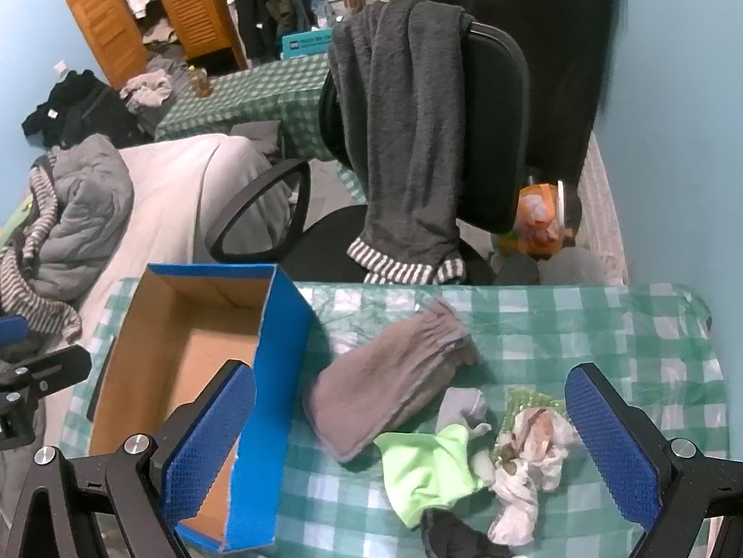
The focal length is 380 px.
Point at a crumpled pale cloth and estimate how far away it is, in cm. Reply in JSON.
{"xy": [526, 462], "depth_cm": 30.6}
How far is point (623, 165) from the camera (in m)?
0.77
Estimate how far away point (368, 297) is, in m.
0.48
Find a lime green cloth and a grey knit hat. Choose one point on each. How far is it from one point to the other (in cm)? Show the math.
Lime green cloth: pixel (428, 468), depth ≈ 34.8 cm
Grey knit hat: pixel (392, 388), depth ≈ 37.9 cm
Gap across the image ≈ 8.9 cm
Depth gap = 37.9 - 34.8 = 3.1 cm
Distance = √(gap across the image² + depth gap²) = √(8.9² + 3.1²) = 9.4 cm
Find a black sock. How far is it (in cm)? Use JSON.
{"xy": [456, 538], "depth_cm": 27.9}
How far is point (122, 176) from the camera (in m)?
1.11
